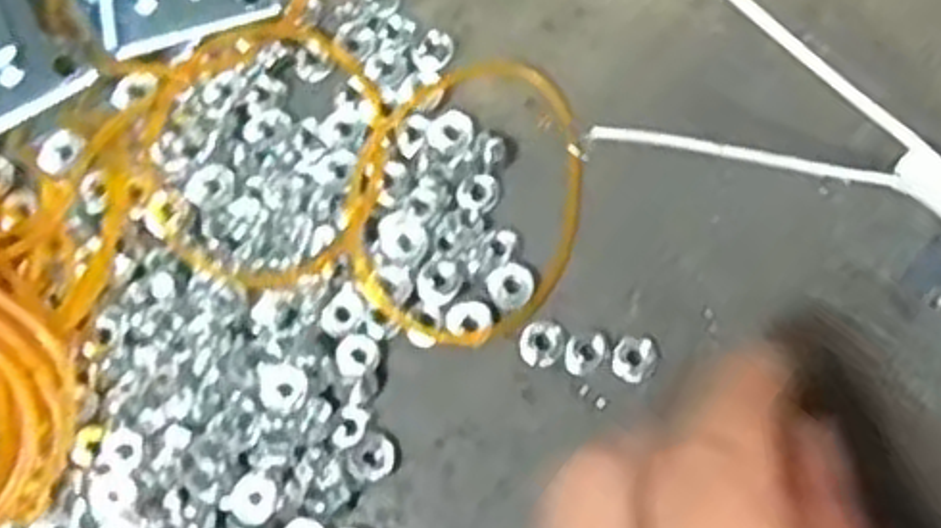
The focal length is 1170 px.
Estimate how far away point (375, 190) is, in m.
0.239
